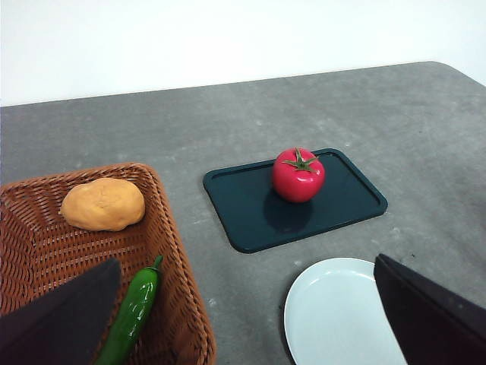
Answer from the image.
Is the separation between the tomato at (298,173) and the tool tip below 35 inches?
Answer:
Yep.
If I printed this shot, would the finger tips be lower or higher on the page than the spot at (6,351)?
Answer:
In the shot, the finger tips appear higher than the spot at (6,351).
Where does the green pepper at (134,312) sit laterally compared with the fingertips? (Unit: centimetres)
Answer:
For the green pepper at (134,312): 11.4 centimetres to the left.
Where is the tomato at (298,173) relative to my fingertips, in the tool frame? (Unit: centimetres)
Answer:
Measured from the fingertips in gripper coordinates, the tomato at (298,173) lies 7.0 centimetres to the right, 9.0 centimetres down and 36.4 centimetres forward.
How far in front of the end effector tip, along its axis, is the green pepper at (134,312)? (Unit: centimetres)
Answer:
Something like 17.3 centimetres.
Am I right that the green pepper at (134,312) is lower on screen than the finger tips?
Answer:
Yep.
